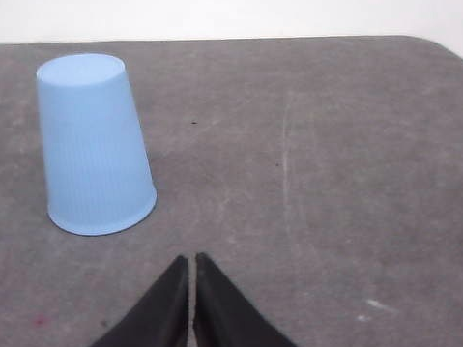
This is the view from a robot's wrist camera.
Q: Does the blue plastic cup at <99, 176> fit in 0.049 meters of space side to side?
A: No
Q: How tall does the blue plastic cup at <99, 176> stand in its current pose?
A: 0.109 meters
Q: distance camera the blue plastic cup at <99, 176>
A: 0.292 meters
